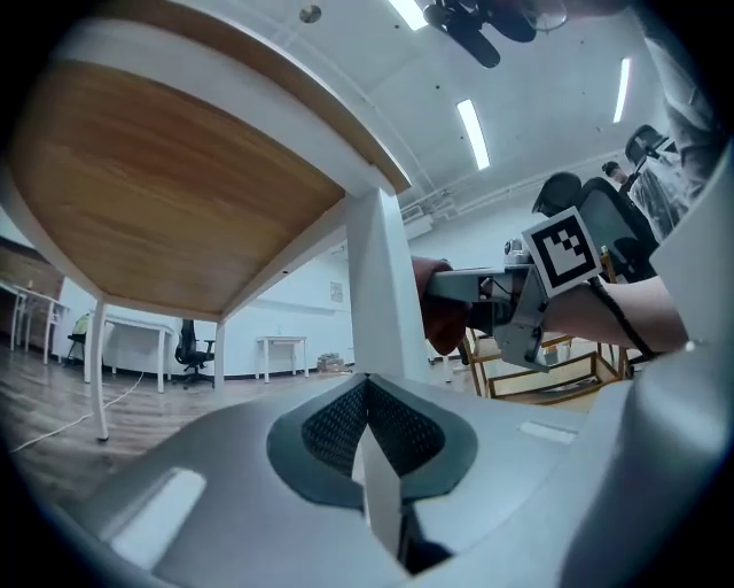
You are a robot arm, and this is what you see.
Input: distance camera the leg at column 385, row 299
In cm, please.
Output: 14 cm
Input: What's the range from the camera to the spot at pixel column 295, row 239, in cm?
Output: 31 cm
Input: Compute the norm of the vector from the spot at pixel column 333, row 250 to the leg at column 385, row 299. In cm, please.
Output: 465 cm
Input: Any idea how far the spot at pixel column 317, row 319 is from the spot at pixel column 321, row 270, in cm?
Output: 124 cm
